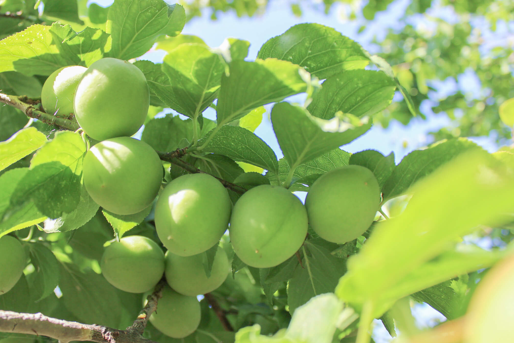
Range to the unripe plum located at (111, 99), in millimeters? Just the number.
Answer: 266
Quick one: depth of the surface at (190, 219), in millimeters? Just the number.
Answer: 250
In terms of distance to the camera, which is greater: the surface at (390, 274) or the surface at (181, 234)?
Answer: surface at (181, 234)
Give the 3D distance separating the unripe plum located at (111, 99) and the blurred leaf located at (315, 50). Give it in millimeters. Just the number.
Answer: 94
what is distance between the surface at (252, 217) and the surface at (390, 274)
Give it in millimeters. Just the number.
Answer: 83
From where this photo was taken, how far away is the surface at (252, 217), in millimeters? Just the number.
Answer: 246
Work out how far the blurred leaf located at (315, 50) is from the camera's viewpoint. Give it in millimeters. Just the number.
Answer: 275
